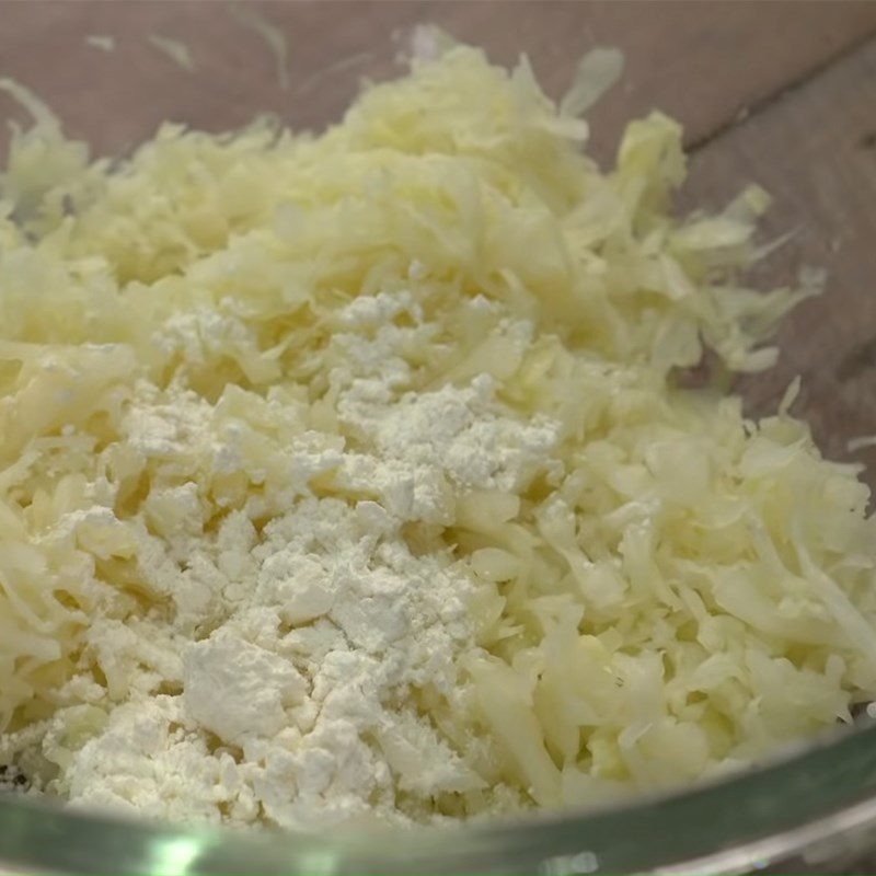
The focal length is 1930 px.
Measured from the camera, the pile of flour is 30.4 centimetres away.
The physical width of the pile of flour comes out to 8.2 centimetres.
